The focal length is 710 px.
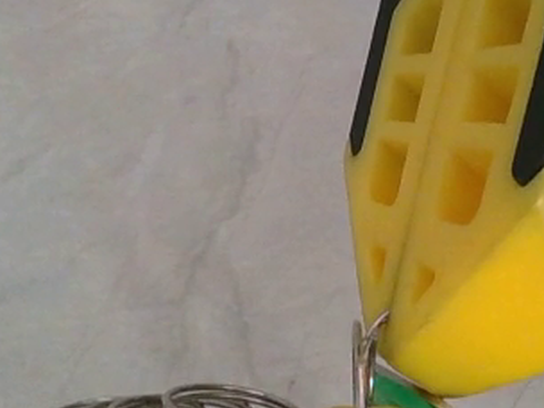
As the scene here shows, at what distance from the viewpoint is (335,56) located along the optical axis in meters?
0.523

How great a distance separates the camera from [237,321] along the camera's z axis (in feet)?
1.245

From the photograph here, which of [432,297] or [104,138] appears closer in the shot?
[432,297]

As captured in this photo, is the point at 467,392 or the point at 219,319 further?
the point at 219,319

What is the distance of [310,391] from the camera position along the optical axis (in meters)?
0.346

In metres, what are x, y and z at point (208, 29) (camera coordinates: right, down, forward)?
(-0.050, -0.140, 0.568)

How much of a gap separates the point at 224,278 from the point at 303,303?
48 millimetres

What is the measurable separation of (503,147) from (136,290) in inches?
13.37

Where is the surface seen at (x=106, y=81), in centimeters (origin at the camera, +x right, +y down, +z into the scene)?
(-12.1, -9.1, 53.7)

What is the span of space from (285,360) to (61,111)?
26.6 cm

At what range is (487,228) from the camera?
3.29 inches

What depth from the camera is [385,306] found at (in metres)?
0.102

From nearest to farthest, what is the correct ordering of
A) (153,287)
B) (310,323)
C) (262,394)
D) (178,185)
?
(262,394) → (310,323) → (153,287) → (178,185)

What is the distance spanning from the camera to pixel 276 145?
46.6 centimetres

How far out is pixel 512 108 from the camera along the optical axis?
0.082 m

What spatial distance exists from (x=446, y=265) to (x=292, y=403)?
0.268 metres

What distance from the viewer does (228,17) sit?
0.577 meters

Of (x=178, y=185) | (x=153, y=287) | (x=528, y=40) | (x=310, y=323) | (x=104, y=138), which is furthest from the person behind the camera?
(x=104, y=138)

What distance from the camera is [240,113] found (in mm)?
493

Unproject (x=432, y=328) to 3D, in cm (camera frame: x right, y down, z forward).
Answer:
(2.1, 1.7, 9.2)

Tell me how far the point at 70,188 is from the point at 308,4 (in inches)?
9.72

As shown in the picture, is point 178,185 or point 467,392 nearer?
point 467,392

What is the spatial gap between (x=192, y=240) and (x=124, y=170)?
8.0 centimetres
